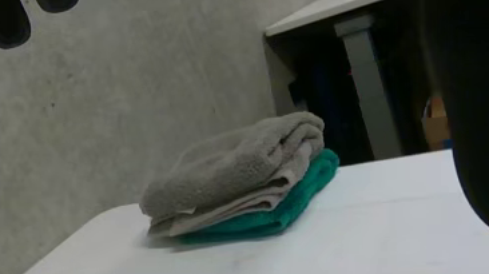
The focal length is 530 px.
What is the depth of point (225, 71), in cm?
146.9
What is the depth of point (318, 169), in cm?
65.9
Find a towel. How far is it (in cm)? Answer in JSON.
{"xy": [229, 166], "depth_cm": 59.0}
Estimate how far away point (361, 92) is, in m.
1.811
